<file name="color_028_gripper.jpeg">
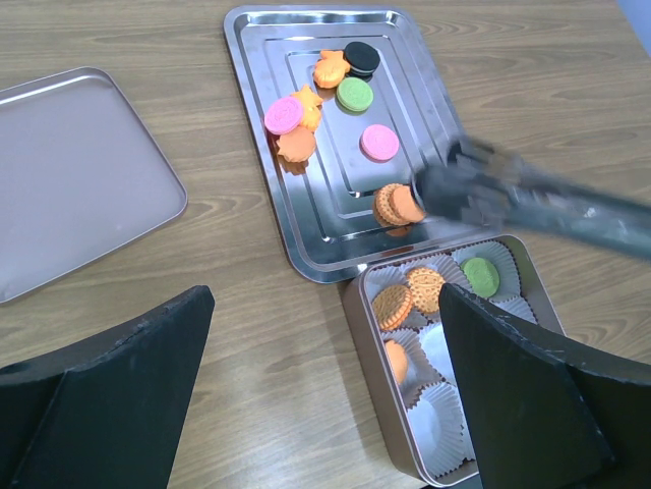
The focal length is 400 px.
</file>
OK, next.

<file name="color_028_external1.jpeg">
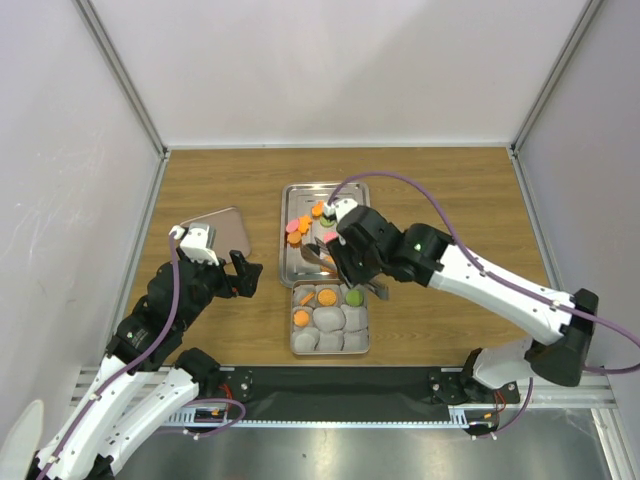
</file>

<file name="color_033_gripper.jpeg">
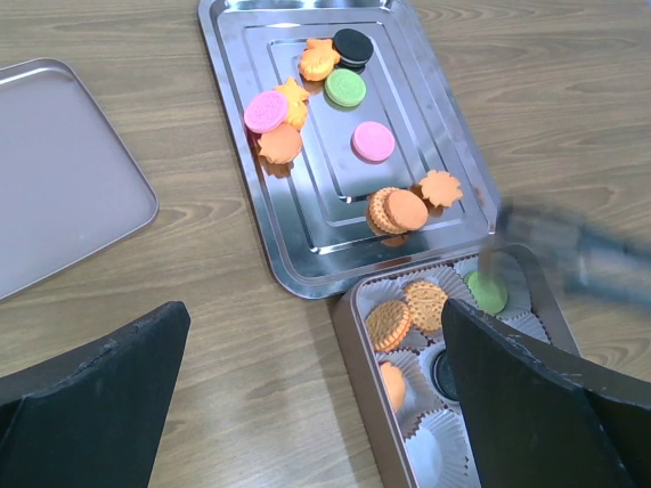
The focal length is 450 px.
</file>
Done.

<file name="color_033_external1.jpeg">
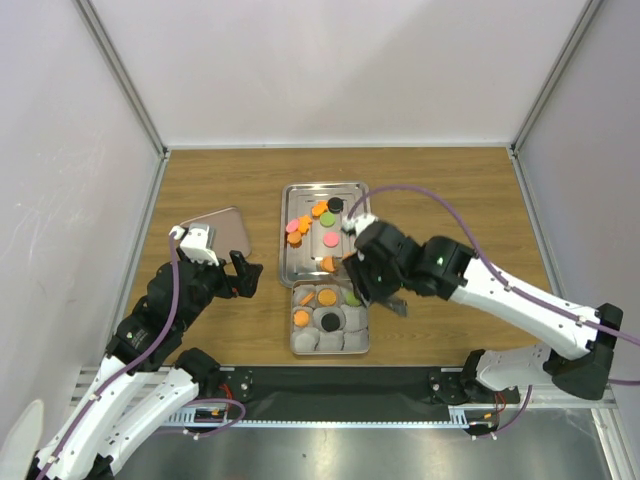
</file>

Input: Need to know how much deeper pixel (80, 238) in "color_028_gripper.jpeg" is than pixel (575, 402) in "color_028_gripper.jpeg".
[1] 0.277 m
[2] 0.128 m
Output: 1
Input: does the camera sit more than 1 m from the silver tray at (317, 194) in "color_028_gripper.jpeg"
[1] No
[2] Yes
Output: 1
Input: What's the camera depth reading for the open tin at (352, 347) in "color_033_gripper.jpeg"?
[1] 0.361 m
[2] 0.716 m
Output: 1
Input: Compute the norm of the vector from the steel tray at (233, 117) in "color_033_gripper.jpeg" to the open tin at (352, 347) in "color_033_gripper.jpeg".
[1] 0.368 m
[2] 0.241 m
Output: 2
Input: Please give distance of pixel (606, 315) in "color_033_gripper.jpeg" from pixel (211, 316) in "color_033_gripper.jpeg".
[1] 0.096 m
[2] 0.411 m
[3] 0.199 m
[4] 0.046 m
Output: 2
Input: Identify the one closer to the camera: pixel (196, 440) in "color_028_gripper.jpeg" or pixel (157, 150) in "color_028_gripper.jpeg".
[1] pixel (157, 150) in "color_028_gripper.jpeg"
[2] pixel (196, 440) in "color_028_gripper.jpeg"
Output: 2
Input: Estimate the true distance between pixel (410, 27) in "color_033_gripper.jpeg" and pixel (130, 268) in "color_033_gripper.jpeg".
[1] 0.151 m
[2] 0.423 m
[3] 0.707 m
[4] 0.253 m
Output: 2
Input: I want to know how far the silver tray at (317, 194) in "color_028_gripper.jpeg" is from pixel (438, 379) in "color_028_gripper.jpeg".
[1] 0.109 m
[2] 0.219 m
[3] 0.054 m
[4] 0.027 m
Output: 2
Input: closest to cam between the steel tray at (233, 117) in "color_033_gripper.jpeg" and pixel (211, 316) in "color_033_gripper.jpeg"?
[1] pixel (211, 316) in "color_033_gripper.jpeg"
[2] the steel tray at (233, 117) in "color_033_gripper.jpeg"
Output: 1
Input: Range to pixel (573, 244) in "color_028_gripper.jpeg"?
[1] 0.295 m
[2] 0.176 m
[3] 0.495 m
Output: 3
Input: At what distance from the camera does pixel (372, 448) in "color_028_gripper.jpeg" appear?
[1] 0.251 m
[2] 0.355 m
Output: 2
